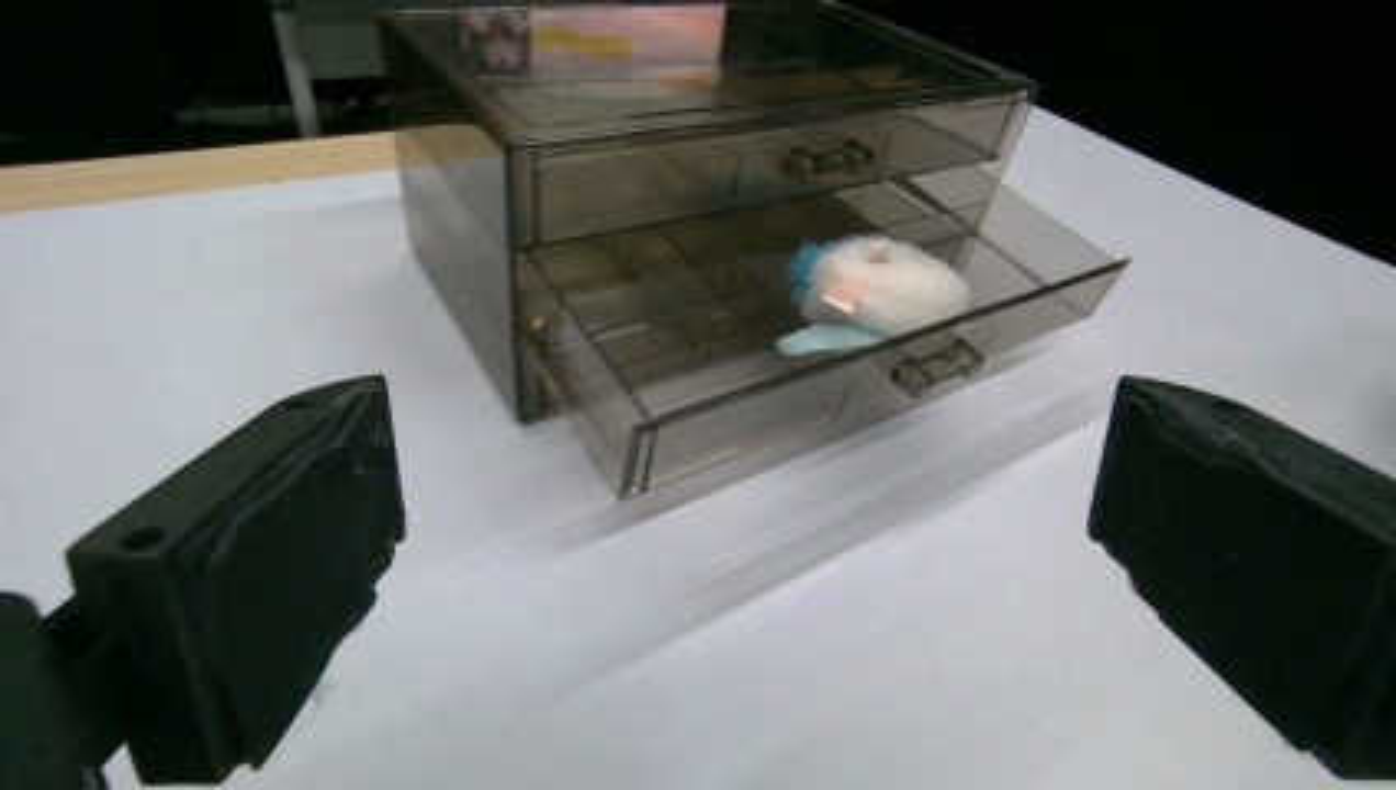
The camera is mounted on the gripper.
<question>Compute the depth of the drawer located at (660, 314) in camera coordinates.
A: 25.8 cm B: 12.5 cm</question>
<answer>A</answer>
<question>Can you estimate how long the small plush toy located at (874, 288) is?
A: 5.6 cm B: 2.9 cm</question>
<answer>A</answer>
<question>What distance is there between the small plush toy located at (874, 288) and the drawer located at (660, 314)?
A: 14.8 cm B: 7.6 cm C: 4.0 cm</question>
<answer>B</answer>
<question>Can you tell how far the small plush toy located at (874, 288) is from the camera?
A: 14.4 cm B: 55.3 cm C: 35.3 cm D: 22.5 cm</question>
<answer>D</answer>
